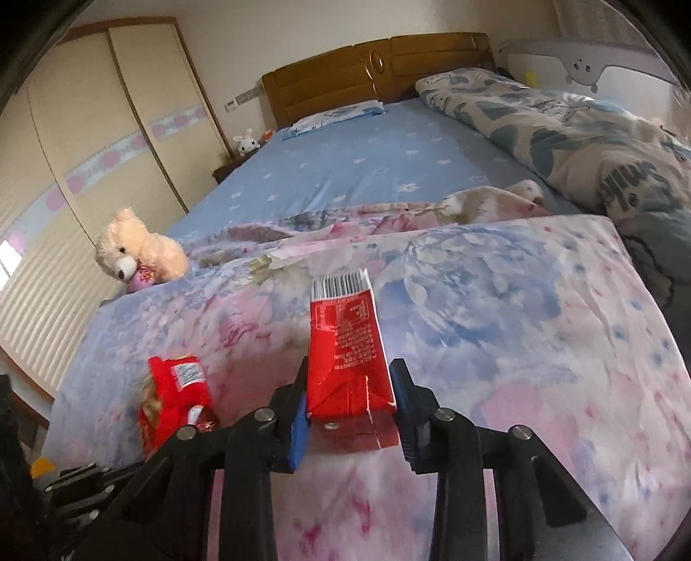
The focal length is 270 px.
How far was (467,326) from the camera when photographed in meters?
0.152

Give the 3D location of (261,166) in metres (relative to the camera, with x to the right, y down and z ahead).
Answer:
(-0.401, -0.585, 1.052)

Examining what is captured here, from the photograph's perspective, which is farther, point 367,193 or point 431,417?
point 367,193

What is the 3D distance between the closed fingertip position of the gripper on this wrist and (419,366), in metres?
0.041

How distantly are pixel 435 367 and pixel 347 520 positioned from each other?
95 millimetres

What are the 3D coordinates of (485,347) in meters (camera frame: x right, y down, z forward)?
(0.078, 0.030, 0.138)

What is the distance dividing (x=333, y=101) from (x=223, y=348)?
6.794ft

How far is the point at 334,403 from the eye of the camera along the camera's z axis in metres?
0.086

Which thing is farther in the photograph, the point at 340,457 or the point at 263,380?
the point at 263,380

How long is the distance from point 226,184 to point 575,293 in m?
1.235

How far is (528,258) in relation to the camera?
6.79 inches

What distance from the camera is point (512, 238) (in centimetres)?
19.3

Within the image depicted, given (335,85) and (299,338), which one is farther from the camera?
(335,85)

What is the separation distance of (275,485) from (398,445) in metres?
0.071

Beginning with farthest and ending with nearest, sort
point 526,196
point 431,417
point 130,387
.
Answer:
point 526,196
point 130,387
point 431,417

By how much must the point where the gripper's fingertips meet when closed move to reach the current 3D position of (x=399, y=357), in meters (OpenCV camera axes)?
(0.028, 0.000, 0.024)

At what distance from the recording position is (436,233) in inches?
8.84

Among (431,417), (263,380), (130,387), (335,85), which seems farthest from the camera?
(335,85)

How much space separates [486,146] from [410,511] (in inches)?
31.42

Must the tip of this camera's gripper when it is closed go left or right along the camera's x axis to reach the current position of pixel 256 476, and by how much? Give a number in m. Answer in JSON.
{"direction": "left", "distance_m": 0.025}

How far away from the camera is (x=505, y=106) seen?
1.882ft

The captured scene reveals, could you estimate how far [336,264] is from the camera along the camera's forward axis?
23.6 cm

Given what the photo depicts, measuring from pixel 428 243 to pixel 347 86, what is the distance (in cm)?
199.8

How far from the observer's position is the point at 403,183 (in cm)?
51.1

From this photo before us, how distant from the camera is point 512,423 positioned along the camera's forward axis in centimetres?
10.3

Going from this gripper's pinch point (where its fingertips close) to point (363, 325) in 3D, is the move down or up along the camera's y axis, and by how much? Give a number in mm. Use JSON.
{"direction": "up", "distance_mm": 24}

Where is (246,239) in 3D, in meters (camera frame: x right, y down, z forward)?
(-0.199, -0.109, 0.475)
